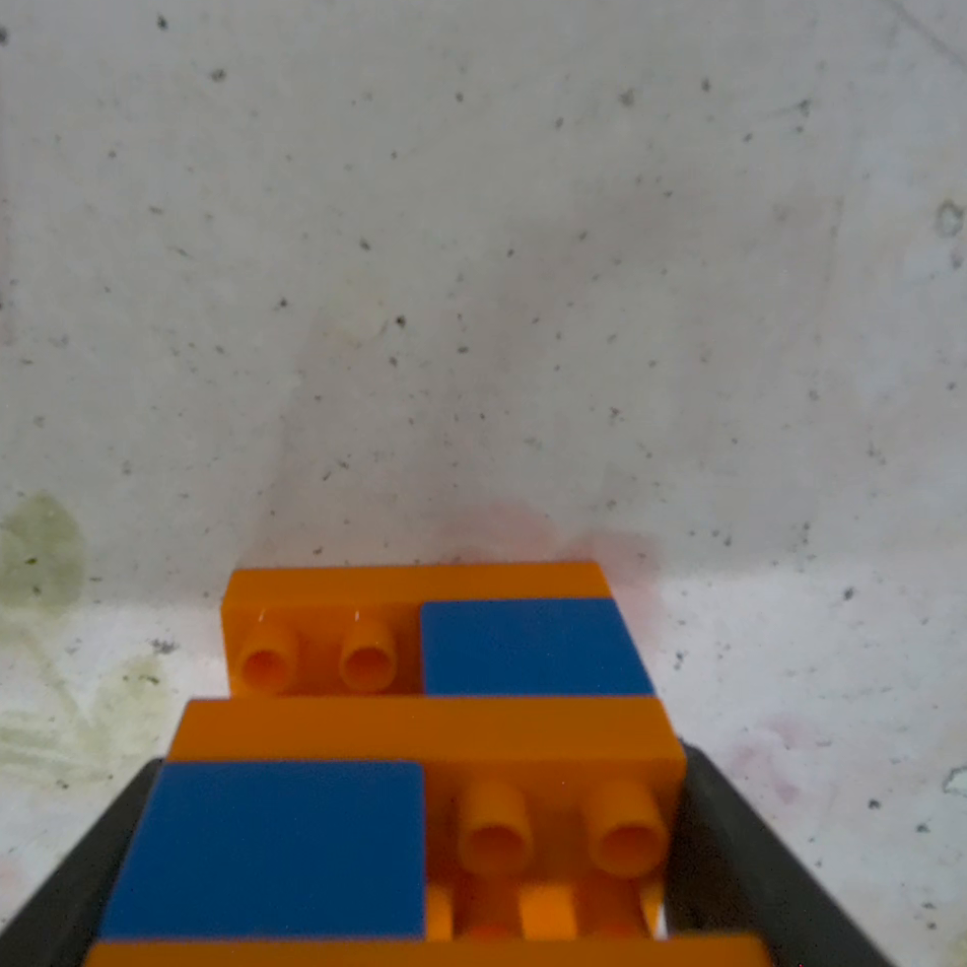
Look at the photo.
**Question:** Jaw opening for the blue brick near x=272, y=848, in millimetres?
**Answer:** 18 mm

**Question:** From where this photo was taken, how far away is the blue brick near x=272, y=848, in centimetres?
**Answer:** 7.3 cm

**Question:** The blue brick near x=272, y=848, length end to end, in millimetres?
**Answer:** 32 mm

